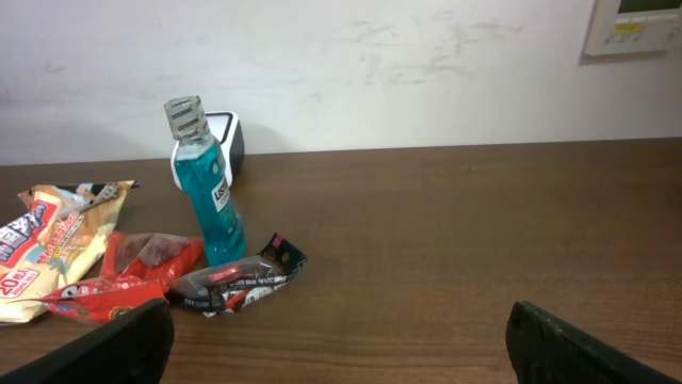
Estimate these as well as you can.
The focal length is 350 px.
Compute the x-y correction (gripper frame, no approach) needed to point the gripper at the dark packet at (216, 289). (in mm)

110 mm left, 137 mm down

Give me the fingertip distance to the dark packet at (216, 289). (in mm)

about 246 mm

